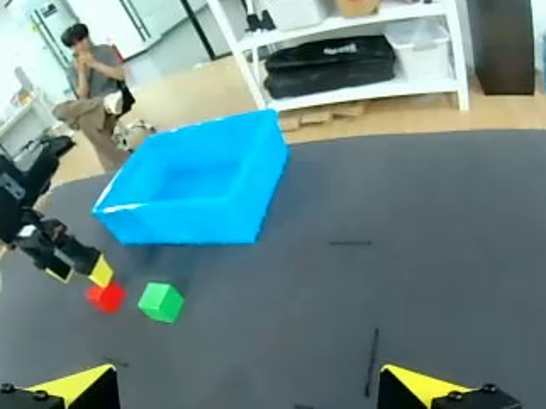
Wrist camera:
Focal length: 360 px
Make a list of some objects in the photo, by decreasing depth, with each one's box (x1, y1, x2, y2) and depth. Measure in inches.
black bag: [265, 36, 397, 98], 68.2 in
white metal shelf: [268, 76, 460, 112], 62.5 in
clear plastic storage box: [385, 19, 453, 80], 54.3 in
white metal shelf: [237, 0, 446, 53], 49.1 in
blue plastic bin: [93, 110, 288, 244], 19.8 in
red cube: [86, 282, 127, 314], 15.9 in
green cube: [139, 282, 183, 324], 13.8 in

